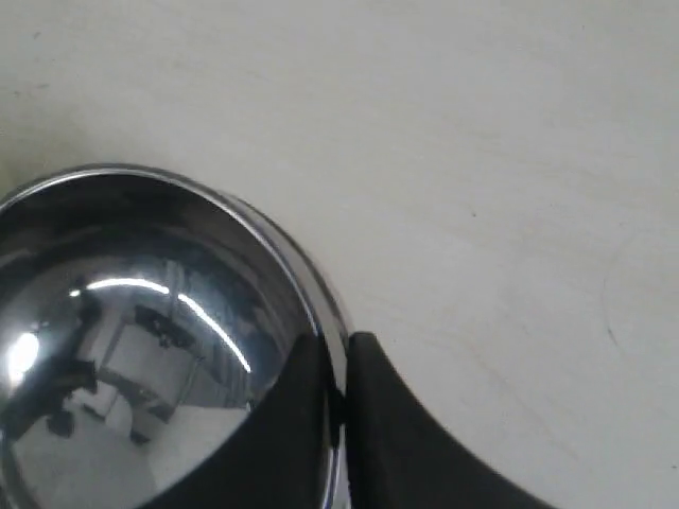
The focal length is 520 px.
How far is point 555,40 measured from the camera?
0.21m

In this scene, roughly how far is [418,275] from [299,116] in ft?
0.29

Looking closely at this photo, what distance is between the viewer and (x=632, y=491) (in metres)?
0.18

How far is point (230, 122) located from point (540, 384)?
0.17m

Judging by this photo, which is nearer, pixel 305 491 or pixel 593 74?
pixel 305 491

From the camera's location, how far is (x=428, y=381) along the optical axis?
0.667 ft

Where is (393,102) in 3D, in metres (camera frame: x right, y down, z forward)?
(0.024, -0.056, 0.225)

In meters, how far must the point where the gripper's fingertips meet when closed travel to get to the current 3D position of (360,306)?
0.09

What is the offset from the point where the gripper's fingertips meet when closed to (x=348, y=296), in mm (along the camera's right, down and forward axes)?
(5, -6, 94)

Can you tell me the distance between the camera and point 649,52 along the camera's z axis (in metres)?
0.21

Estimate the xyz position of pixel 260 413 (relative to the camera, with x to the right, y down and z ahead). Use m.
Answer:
(-0.012, 0.029, 0.083)

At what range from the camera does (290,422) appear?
80mm

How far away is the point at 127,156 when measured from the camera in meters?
0.24

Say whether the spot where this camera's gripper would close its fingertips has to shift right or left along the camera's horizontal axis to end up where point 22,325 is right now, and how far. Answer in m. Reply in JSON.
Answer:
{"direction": "left", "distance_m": 0.096}

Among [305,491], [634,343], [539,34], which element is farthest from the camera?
[539,34]

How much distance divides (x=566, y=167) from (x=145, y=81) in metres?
0.19

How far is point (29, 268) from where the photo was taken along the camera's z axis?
0.16 metres

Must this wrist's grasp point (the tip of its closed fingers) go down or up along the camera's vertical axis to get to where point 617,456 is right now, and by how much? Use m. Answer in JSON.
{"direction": "down", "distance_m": 0.047}

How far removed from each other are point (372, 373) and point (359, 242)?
0.404 feet

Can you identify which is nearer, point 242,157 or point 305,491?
point 305,491

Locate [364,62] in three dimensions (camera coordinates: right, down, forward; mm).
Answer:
(11, -75, 230)

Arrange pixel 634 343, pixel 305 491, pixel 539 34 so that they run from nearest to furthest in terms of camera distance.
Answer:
1. pixel 305 491
2. pixel 634 343
3. pixel 539 34

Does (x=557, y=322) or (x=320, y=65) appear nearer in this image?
(x=557, y=322)

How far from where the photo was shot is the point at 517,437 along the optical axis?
0.637 ft

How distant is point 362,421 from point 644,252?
161 mm

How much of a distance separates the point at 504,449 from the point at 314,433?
143 millimetres

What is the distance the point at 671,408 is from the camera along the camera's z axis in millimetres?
186
